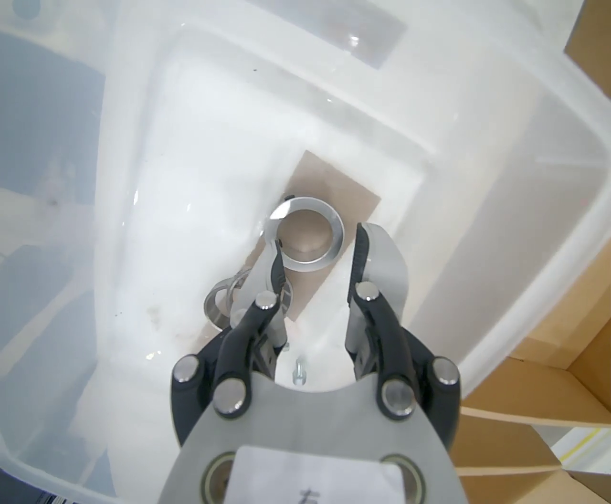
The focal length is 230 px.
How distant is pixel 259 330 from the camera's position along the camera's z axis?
0.258 ft

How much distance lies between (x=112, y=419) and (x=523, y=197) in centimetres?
46.5

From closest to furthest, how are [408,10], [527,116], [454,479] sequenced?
[454,479]
[408,10]
[527,116]

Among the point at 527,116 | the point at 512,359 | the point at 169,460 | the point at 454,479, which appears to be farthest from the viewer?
the point at 169,460

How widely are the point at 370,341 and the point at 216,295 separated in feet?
0.453

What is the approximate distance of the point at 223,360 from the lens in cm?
6.8

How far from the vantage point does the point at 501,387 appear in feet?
0.540

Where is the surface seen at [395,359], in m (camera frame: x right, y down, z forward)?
(0.025, 0.035, 0.066)

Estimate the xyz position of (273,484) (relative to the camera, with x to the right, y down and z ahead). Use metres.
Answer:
(-0.008, 0.049, 0.043)

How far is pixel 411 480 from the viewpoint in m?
0.044

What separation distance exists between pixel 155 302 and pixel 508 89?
11.53 inches

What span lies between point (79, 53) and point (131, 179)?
0.078m

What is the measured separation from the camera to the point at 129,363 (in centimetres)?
20.8

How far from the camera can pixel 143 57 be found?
12.2cm

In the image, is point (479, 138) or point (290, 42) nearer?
point (290, 42)

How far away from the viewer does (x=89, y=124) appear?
0.434ft

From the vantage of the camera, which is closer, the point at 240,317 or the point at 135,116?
the point at 240,317

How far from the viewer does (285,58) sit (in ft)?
0.411

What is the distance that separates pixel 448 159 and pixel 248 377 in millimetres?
165

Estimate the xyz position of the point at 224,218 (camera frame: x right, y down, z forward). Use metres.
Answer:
(-0.060, -0.017, 0.159)

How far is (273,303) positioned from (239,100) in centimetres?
12.1

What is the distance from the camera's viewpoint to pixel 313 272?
0.175m
